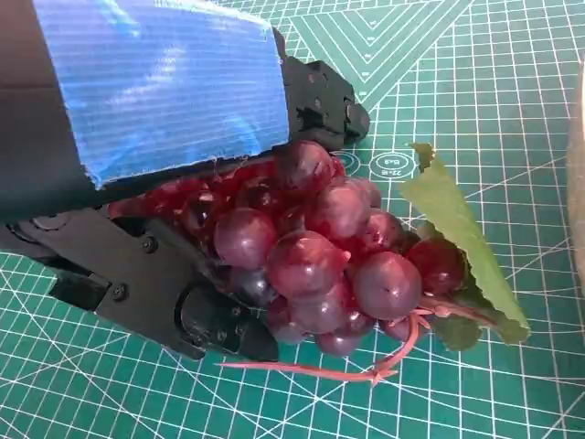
point [176, 387] depth from viewpoint (centimeters)	13.9
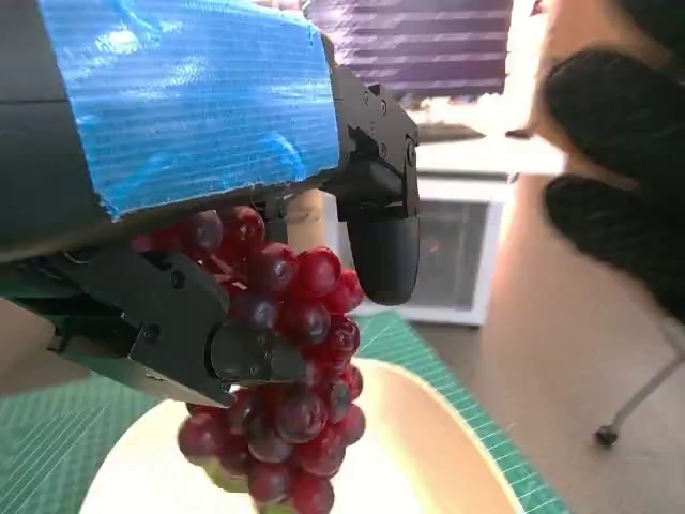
point [30, 451] depth from viewpoint (centimeters)	32.3
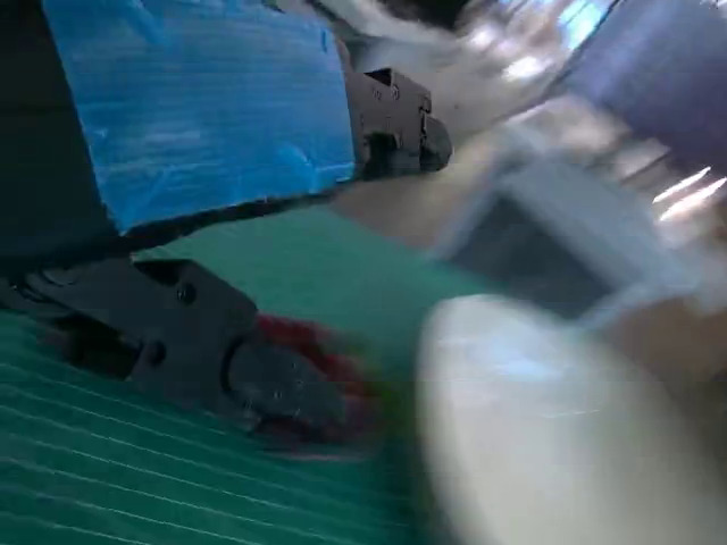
point [576, 462] depth from viewpoint (centimeters)	36.1
